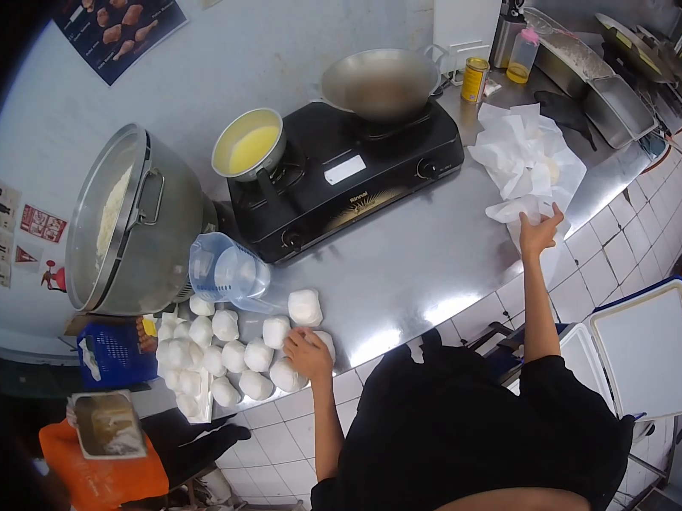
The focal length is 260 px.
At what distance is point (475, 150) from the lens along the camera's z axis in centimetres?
55.5

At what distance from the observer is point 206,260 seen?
0.646 m

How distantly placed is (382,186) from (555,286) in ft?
4.252

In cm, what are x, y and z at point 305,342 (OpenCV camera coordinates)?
(-8.0, 18.7, 54.0)

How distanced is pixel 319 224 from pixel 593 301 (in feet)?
5.204

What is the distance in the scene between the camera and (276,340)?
57.1 centimetres

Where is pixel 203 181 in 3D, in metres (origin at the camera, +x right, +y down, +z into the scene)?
(-0.531, -0.275, 0.866)

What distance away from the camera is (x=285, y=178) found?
61.2 centimetres

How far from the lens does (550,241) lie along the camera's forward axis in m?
0.412

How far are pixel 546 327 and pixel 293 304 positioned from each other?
20.17 inches

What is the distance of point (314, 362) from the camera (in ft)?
1.636

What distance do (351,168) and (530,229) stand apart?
40.4cm

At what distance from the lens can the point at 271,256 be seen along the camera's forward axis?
0.625m

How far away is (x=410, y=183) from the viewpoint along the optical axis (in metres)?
0.577

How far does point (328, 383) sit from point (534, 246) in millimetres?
486

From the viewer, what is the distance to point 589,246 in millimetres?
1044

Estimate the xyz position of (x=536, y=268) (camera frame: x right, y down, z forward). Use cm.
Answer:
(35.8, 2.5, 38.6)

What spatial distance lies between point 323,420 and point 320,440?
0.137 feet
